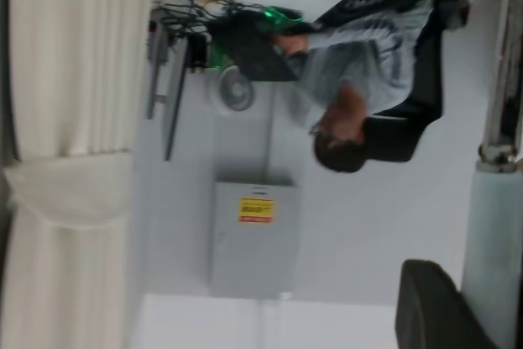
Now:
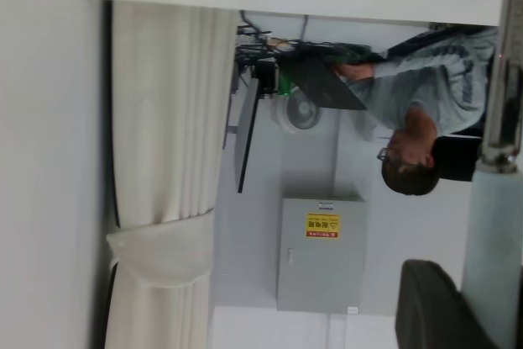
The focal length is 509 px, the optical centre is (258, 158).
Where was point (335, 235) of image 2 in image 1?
[268, 220]
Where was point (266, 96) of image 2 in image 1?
[197, 69]
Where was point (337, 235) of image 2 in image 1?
[271, 220]
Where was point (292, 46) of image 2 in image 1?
[223, 9]
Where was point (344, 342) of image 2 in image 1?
[275, 328]
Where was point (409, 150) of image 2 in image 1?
[340, 126]
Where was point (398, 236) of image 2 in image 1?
[329, 221]
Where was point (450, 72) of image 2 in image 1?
[379, 48]
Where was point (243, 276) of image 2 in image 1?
[174, 263]
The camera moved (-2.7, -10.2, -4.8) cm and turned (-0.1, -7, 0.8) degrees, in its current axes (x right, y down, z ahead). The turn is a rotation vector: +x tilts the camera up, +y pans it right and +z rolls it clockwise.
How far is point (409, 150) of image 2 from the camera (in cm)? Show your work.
In image 1: (340, 126)
Lens distortion: small
With the camera's turn undone = (340, 126) rotated by (0.1, 7, -0.8) degrees = (405, 123)
Shift in y = 123 - 150 = -27 px
Pixels from centre = 123 - 158 = -35 px
Depth = (focal length * move down - pixels from centre * move ahead) / shift = (509 * (-10.2) - (-35) * (-4.8)) / (-27) = (-5191.8 - 168) / (-27) = -5359.8 / (-27) = 198.5 cm
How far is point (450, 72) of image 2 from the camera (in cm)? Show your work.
In image 1: (379, 48)
Lens distortion: small
With the camera's turn undone = (379, 48) rotated by (0.1, 7, -0.8) degrees = (445, 41)
Shift in y = 41 - 72 = -31 px
Pixels from centre = 41 - 158 = -117 px
Depth = (focal length * move down - pixels from centre * move ahead) / shift = (509 * (-10.2) - (-117) * (-4.8)) / (-31) = (-5191.8 - 561.6) / (-31) = -5753.4 / (-31) = 185.6 cm
